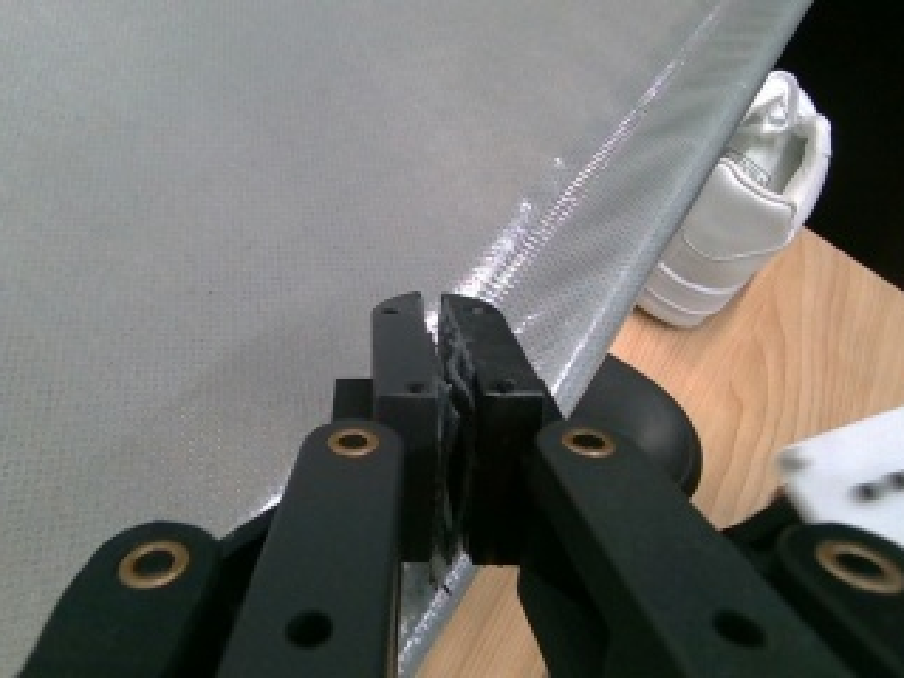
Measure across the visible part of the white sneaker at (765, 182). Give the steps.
Actual size ~ 17.5 cm
Edge pixels: (682, 325), (812, 104)
Size in the image = sqrt((812 - 682)**2 + (325 - 104)**2) = 256 px
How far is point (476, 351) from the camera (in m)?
0.09
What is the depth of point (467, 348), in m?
0.09
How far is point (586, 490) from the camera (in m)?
0.06
